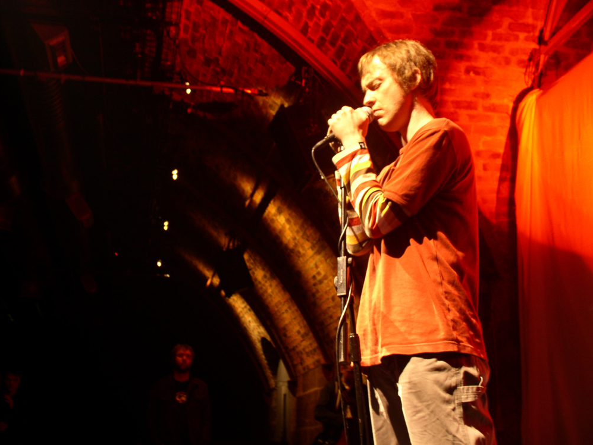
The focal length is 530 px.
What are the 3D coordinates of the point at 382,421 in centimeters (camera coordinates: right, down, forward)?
(25, 59, 158)

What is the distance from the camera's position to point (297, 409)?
1014 centimetres

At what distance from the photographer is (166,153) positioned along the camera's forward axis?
8827mm

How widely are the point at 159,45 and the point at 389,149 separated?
3.04 metres

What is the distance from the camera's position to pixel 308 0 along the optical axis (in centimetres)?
442

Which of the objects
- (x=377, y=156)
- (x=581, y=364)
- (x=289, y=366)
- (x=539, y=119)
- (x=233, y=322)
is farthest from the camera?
(x=233, y=322)

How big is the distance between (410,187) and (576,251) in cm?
244

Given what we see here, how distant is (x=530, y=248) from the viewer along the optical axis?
3.86 m

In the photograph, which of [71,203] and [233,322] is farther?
[233,322]

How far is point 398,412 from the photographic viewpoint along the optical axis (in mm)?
1557

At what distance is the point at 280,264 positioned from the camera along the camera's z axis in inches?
343

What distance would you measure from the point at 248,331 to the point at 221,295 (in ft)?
3.80

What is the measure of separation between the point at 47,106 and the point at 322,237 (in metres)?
3.60

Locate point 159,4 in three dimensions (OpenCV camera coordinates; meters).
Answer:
(-1.39, -2.21, 5.39)

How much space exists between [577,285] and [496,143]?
4.54 ft

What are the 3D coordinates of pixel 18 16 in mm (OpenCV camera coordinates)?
(-2414, -1787, 4608)

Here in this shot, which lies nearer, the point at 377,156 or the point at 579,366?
the point at 579,366

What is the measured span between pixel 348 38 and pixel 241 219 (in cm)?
520

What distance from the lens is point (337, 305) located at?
24.2 ft

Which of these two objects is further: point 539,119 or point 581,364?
point 539,119

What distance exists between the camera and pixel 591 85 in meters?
3.45

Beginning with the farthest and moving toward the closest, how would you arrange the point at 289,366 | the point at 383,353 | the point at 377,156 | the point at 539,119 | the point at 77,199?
the point at 289,366 → the point at 77,199 → the point at 377,156 → the point at 539,119 → the point at 383,353

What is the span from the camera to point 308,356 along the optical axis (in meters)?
9.13
